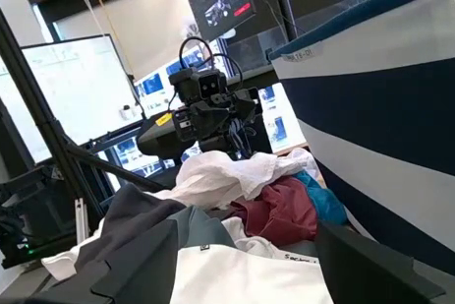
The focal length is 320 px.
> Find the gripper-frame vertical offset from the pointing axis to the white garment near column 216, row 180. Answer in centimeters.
13.0 cm down.
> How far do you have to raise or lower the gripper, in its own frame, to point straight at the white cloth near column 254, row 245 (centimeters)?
12.3 cm down.
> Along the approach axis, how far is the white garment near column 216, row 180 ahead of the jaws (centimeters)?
39.0 cm.
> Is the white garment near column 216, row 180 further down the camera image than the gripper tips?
No.
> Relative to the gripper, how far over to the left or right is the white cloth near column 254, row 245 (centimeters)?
2.5 cm to the right.
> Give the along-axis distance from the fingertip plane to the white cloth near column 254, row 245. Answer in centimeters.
18.6 cm.
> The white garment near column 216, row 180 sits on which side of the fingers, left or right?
Left.
